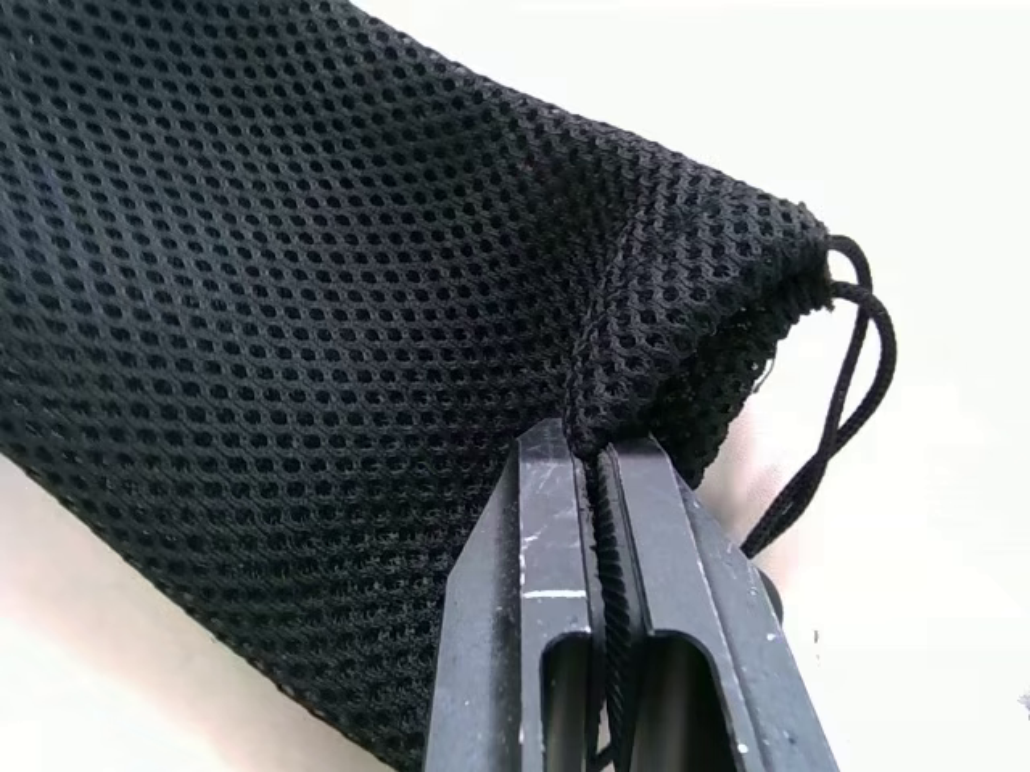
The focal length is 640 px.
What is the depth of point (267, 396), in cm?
9.6
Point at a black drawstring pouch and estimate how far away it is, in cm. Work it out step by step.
Pixel: (313, 261)
Edges: (239, 652), (492, 84)
Size in the image = sqrt((492 - 239)^2 + (652 - 84)^2) = 622 px
Actual size ≈ 10.0 cm
Depth = focal length * actual size / size in the image = 640 * 10.0 / 622 = 10.3 cm
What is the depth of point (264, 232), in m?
0.108
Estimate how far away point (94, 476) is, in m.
0.090
